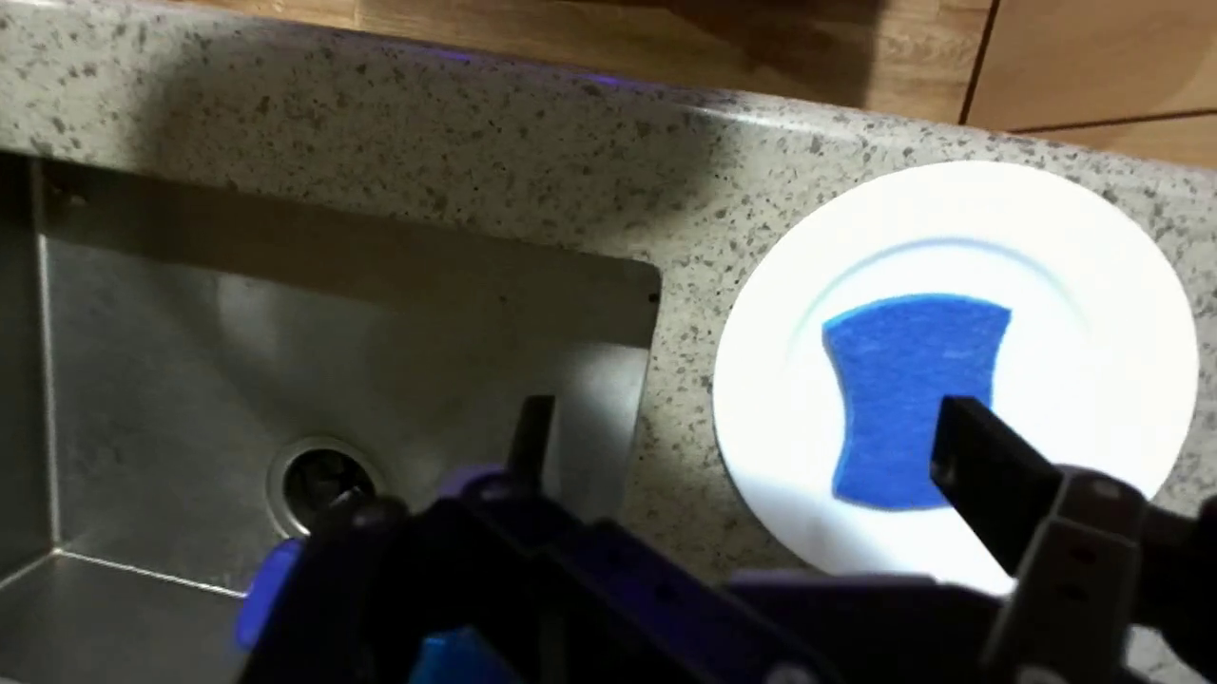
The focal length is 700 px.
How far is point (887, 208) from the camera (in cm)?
32.5
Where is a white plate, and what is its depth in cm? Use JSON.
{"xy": [1103, 332], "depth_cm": 33.4}
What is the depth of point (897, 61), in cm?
108.6
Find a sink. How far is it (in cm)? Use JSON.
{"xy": [409, 313], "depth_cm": 55.2}
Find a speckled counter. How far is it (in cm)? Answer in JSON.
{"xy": [428, 123], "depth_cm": 36.1}
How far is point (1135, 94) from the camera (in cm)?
61.3
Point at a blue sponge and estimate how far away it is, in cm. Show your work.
Position in the image: (903, 399)
Opposite edges: (917, 295), (917, 508)
Size in the image = 508 - 295 = 213 px
Physical size ≈ 11.0 cm
Depth = focal length × physical size / size in the image = 700 × 11.0 / 213 = 36.2 cm
